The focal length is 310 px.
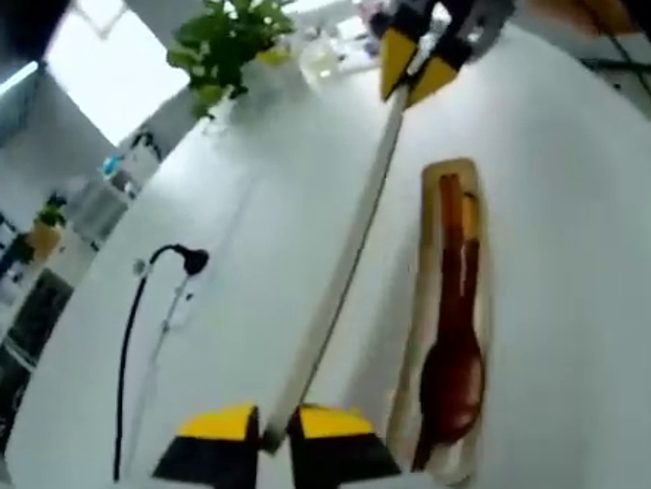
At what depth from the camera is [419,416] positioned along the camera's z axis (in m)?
0.15

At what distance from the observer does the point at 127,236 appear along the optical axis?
62.8 centimetres

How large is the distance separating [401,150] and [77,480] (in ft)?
1.84

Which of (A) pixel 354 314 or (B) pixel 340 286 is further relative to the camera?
(A) pixel 354 314

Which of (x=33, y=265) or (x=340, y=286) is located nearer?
(x=340, y=286)

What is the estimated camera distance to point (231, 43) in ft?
2.22

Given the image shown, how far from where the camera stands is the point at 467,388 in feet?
0.45

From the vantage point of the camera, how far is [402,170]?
309 millimetres

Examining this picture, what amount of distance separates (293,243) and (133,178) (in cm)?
287.2

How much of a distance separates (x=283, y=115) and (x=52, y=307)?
3.16 meters

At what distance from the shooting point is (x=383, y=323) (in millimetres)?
207

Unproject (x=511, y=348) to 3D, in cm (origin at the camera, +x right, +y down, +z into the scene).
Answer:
(11.4, 5.8, 15.3)

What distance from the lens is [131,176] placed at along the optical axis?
2.47m

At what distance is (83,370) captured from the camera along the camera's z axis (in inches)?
13.59

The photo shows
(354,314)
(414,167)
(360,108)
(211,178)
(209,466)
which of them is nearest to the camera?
(209,466)

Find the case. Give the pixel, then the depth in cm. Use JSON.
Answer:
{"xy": [414, 361], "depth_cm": 17.7}

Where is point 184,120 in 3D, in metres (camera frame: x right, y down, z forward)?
(-0.989, -0.936, 1.961)

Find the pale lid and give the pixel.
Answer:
(345, 249)

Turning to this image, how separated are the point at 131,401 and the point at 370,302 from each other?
27.5 cm
